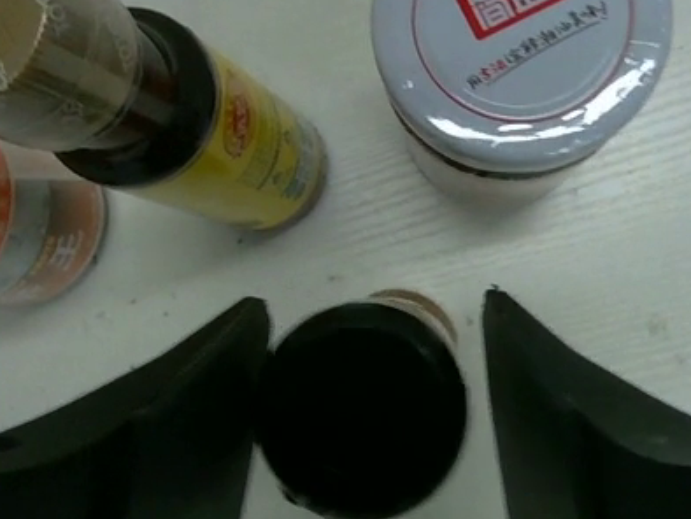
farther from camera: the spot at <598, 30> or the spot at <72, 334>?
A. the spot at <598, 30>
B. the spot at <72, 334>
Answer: B
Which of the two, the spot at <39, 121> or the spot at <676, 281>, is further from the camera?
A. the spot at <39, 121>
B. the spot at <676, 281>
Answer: B
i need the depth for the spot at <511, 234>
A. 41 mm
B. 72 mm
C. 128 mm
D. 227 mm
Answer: D
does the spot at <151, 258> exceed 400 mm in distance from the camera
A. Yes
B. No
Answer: B
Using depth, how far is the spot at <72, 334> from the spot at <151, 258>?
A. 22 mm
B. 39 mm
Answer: B
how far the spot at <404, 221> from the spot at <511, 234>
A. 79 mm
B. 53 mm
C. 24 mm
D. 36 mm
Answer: D
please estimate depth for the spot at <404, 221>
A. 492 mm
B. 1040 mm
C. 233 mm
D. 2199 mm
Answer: C
